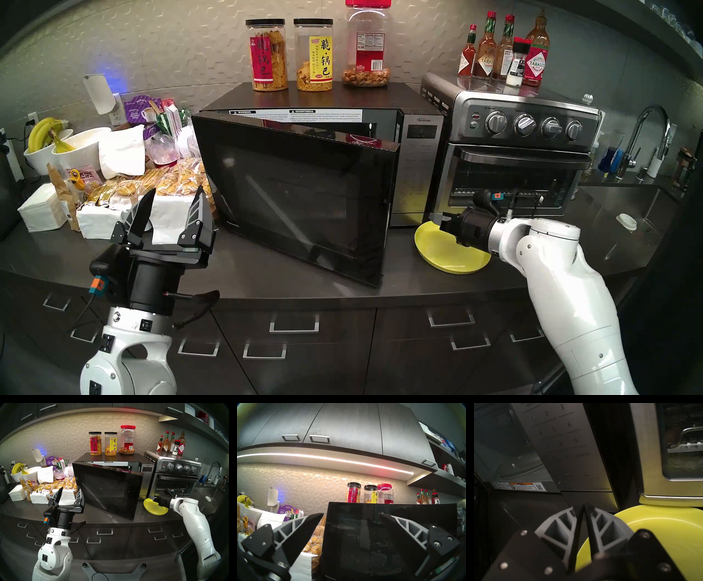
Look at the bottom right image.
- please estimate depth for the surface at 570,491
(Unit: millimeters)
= 201
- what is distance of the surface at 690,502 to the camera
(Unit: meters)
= 0.136
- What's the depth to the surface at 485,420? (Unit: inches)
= 16.0
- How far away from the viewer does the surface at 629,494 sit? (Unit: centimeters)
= 21.2
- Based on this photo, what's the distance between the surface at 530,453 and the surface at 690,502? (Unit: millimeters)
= 447
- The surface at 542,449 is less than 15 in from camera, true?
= Yes
